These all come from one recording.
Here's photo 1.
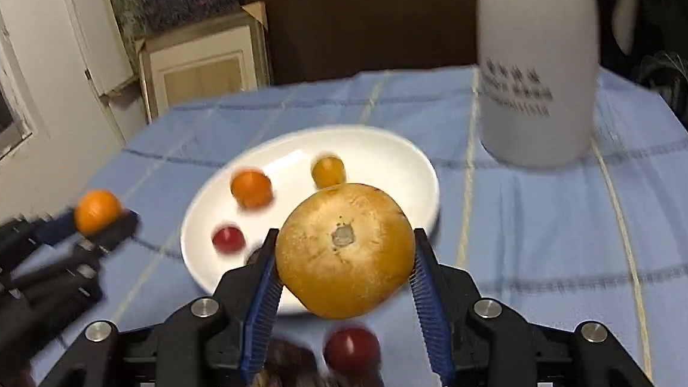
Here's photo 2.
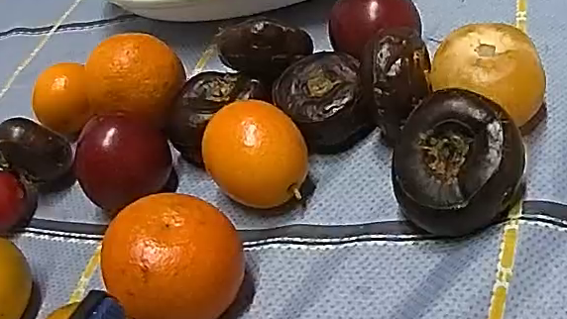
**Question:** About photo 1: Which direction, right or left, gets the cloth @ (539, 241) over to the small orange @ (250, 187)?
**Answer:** left

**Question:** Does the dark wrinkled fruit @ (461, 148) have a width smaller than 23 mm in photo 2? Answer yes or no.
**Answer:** no

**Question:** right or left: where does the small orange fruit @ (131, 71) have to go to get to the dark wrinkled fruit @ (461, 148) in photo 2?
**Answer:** right

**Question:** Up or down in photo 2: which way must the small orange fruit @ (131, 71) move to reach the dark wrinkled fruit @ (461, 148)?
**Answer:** down

